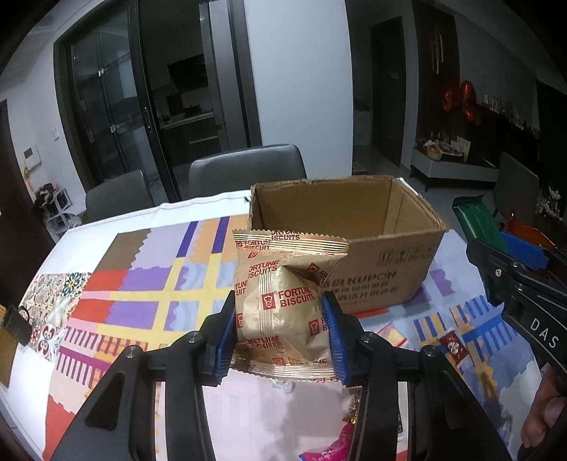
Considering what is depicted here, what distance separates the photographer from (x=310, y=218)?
356mm

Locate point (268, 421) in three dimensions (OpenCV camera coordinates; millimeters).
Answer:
(-15, 219, 199)

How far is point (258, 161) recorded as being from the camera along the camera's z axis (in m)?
0.650

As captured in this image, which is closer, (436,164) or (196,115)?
(436,164)

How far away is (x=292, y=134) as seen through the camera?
4.070ft

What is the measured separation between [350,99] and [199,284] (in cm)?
132.9

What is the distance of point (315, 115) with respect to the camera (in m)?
1.167

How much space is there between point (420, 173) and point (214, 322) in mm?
2700

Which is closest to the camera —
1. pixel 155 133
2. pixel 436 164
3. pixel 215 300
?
pixel 215 300

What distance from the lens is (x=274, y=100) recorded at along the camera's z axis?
1.093 meters

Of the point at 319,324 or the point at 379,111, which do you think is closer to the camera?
the point at 319,324

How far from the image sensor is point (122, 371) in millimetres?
49

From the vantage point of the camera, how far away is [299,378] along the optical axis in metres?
0.085

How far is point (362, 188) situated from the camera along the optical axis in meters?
0.323

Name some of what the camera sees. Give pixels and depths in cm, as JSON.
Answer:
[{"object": "red packet", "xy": [452, 345], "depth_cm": 21.4}, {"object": "patterned tablecloth", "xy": [141, 283], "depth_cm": 39.0}]

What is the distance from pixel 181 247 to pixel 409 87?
108.63 inches

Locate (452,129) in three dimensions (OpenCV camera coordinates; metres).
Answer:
(2.039, -1.327, 1.736)

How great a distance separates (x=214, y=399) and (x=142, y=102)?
5.387 feet
